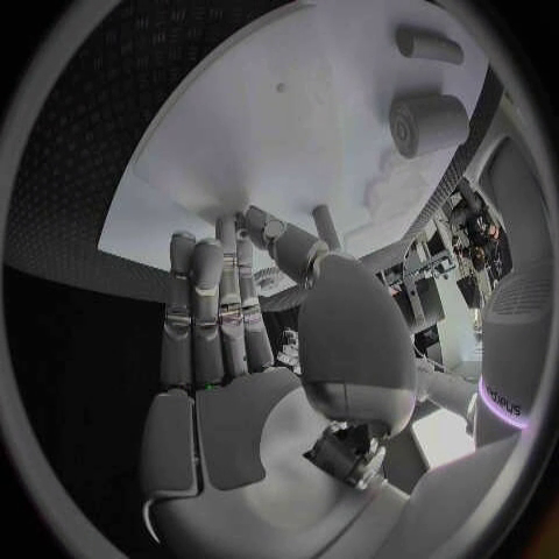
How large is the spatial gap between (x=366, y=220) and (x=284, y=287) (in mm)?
249

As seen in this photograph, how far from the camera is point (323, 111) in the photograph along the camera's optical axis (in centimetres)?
7.0

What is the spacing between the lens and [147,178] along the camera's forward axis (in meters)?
0.068

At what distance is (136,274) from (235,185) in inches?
7.34

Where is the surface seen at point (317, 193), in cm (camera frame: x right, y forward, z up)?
(3.8, 13.5, 6.3)

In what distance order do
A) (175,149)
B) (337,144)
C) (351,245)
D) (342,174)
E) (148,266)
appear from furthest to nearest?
(351,245) > (148,266) > (342,174) > (337,144) > (175,149)

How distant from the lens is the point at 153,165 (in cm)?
6.4

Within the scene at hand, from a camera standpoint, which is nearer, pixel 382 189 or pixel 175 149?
pixel 175 149

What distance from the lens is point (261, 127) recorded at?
2.85 inches

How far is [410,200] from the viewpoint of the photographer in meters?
0.166

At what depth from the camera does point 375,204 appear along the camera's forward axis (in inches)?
6.53

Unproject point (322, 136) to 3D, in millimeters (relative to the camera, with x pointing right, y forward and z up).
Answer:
(30, 86, 76)

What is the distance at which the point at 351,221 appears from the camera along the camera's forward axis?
0.195 meters

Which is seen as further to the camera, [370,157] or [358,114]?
[370,157]

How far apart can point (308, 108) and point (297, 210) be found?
83mm

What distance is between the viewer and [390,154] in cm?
10.1

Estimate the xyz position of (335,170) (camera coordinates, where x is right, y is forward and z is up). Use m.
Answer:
(0.050, 0.114, 0.072)

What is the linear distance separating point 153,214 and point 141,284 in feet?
0.496

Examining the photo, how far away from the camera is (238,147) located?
78 millimetres

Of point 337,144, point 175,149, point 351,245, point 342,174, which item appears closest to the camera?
point 175,149

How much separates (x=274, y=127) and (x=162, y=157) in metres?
0.065

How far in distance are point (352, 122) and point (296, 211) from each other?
0.271 feet

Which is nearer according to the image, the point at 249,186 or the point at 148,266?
the point at 249,186
